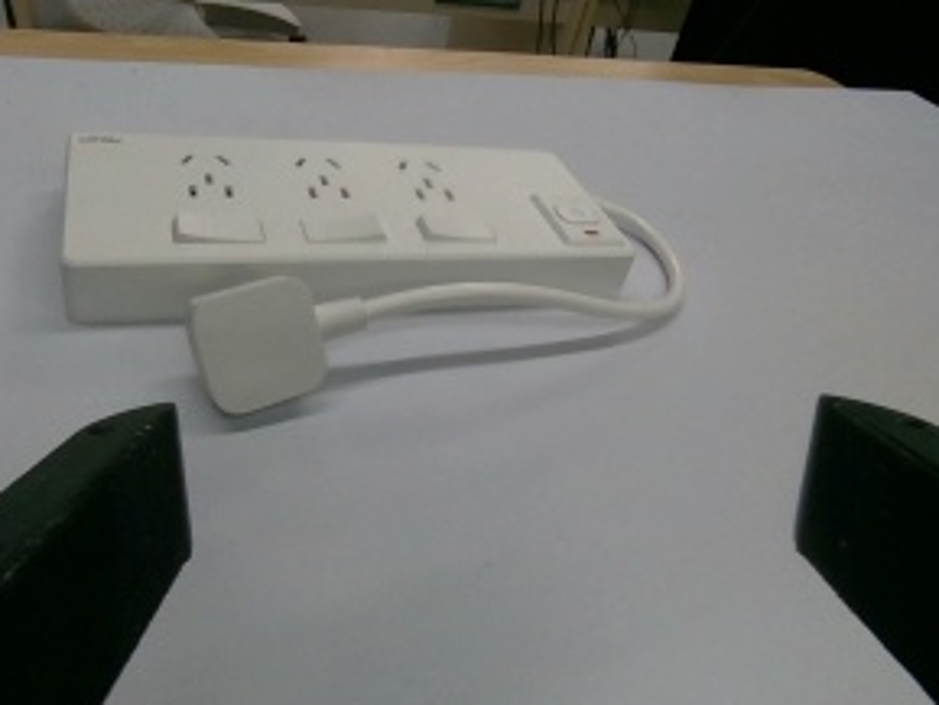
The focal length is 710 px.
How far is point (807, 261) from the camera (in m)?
0.365
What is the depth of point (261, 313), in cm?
20.3
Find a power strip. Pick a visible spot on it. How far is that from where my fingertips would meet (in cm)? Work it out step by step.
Where the fingertips would meet: pixel (483, 430), depth: about 11.2 cm
Power strip: pixel (203, 216), depth: about 24.1 cm
Forward = object depth - fingertip depth = 24.1 - 11.2 = 12.9 cm
Right of the fingertips: about -8.4 cm
Down from the fingertips: about -6.6 cm
Distance = sqrt(forward^2 + right^2 + down^2) = sqrt(12.9^2 + (-8.4)^2 + (-6.6)^2) = 16.7 cm
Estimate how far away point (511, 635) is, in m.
0.178
